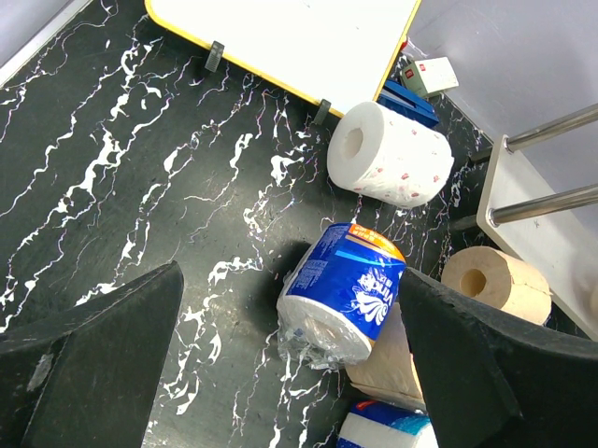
the blue-wrapped roll grip opening: 103 mm
the blue-wrapped roll distance to camera: 338 mm
